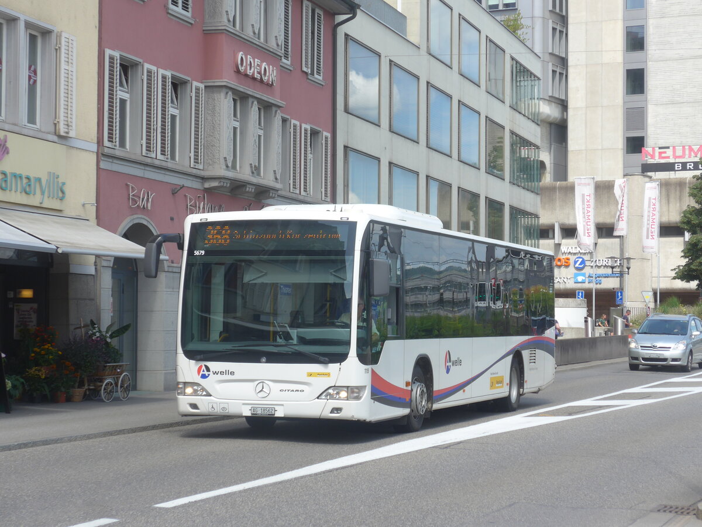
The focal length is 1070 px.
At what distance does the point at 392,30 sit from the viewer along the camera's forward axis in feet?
112

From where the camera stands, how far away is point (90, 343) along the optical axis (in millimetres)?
18141

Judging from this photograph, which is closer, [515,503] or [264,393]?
[515,503]

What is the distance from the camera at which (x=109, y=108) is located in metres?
20.0

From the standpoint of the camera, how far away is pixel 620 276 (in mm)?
69562

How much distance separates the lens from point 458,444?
12.9 meters

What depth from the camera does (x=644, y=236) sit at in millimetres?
66688

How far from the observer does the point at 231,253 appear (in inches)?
510

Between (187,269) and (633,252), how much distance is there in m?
65.6

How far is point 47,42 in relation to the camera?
18.6 metres

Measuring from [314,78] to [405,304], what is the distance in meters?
16.0

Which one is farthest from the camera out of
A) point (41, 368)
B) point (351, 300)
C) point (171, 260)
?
point (171, 260)

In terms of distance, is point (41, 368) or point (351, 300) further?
point (41, 368)

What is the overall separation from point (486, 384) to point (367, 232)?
5.07 meters

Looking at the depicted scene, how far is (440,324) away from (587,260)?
61487 mm

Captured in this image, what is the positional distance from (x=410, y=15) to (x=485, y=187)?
877 centimetres

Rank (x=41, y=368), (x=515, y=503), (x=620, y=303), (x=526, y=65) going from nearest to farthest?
(x=515, y=503), (x=41, y=368), (x=526, y=65), (x=620, y=303)

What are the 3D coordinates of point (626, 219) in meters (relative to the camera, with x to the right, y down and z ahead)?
(16.90, -2.71, 65.62)

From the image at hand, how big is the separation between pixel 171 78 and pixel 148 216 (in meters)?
3.08

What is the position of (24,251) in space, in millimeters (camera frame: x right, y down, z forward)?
(-5406, -198, 17719)

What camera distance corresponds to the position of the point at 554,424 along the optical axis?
15562mm

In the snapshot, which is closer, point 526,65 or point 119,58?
point 119,58

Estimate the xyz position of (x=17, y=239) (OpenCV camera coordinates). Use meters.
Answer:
(-4.76, -0.35, 15.29)
